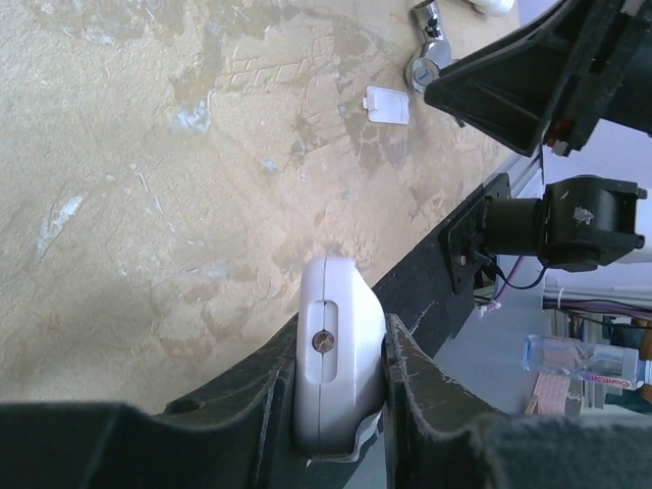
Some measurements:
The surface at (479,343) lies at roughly 0.495 m from the camera.
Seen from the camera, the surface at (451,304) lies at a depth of 0.426 m.
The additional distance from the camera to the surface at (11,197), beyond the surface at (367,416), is 0.051 m.
